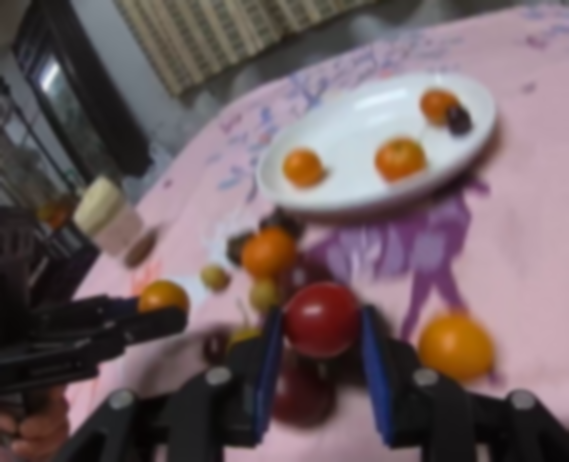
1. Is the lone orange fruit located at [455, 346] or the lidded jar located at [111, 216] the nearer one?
Checking the lone orange fruit located at [455, 346] against the lidded jar located at [111, 216], the one with less depth is the lone orange fruit.
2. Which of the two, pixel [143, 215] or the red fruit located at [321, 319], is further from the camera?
Comparing how far pixel [143, 215] and the red fruit located at [321, 319] are from the camera, the farther is pixel [143, 215].
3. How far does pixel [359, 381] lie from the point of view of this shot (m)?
Looking through the camera, pixel [359, 381] is about 0.166 m away.
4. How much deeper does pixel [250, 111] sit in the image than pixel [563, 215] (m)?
The camera's distance to pixel [250, 111] is greater than its distance to pixel [563, 215] by 0.524 m.
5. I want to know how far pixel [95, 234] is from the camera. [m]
Along the camera's viewing axis, pixel [95, 234] is 0.402 m out.
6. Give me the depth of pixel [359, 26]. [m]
Measured from the camera, pixel [359, 26] is 0.980 m away.
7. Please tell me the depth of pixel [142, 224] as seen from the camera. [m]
The estimated depth of pixel [142, 224] from the camera is 0.446 m.
